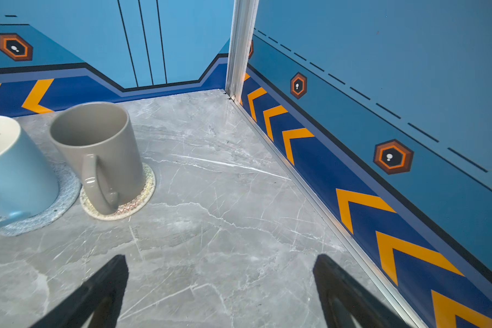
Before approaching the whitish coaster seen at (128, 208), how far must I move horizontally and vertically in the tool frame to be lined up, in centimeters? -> Left 13.6 centimeters / down 9.6 centimeters.
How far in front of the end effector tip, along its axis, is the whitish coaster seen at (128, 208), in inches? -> 5.9 inches.
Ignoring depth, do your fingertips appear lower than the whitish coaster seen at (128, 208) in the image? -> Yes.
